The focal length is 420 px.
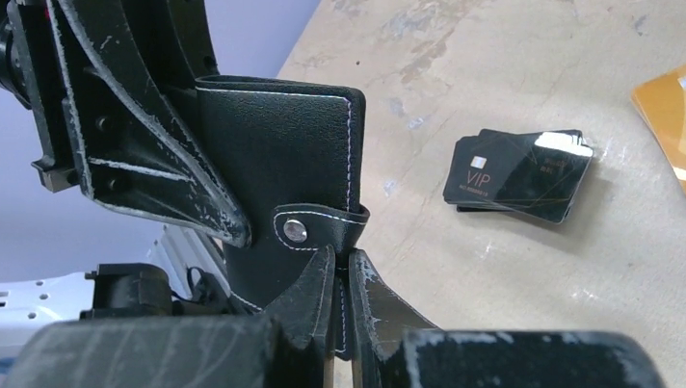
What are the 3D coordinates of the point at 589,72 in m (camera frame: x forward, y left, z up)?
(0.308, -0.185, 0.091)

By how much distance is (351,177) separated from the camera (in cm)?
14.4

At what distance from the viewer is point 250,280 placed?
0.588 feet

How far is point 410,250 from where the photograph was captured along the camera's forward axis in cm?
35.8

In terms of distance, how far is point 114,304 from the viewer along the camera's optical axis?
1.247ft

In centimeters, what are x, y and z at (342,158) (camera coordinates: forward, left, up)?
(14.3, 0.0, 1.2)

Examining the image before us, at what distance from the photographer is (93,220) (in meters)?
0.637

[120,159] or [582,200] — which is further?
[582,200]

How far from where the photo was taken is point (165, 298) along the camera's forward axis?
41.0 centimetres

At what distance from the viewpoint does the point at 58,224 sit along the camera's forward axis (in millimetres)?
611

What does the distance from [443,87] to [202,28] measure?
0.265 metres

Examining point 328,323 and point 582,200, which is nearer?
point 328,323

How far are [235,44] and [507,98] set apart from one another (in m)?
0.455

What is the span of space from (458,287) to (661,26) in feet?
0.767

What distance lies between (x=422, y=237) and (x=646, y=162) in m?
0.168

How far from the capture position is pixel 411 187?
0.384 meters

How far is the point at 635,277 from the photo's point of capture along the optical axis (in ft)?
0.792

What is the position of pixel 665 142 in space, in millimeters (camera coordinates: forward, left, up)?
(235, -185, 29)

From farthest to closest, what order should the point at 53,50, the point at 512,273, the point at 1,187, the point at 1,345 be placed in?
the point at 1,187 → the point at 1,345 → the point at 512,273 → the point at 53,50

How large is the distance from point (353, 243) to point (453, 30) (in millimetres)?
353

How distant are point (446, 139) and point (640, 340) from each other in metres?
0.211

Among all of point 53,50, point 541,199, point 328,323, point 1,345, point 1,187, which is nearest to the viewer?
point 328,323
